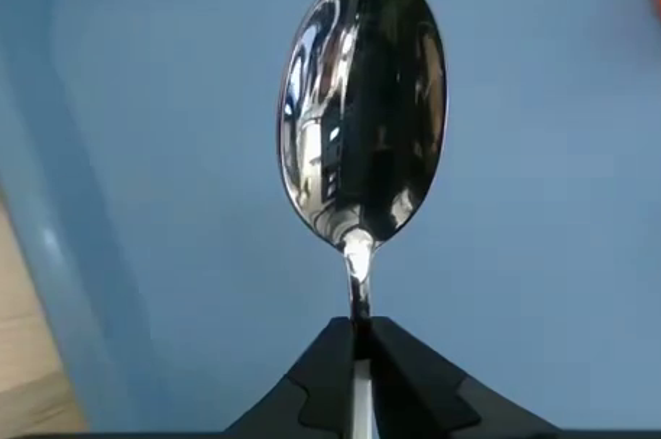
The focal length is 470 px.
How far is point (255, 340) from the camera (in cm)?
14.2
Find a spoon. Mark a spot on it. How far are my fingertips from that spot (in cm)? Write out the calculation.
Where the fingertips would meet: pixel (360, 340), depth ≈ 11.0 cm
Spoon: pixel (362, 109), depth ≈ 9.6 cm
Ahead = object depth - fingertip depth = 9.6 - 11.0 = -1.4 cm
Right of the fingertips ≈ -0.1 cm
Down from the fingertips ≈ -5.0 cm
Distance = sqrt(ahead^2 + right^2 + down^2) = sqrt((-1.4)^2 + (-0.1)^2 + (-5.0)^2) = 5.2 cm
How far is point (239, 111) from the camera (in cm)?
15.2
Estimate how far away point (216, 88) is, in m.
0.15
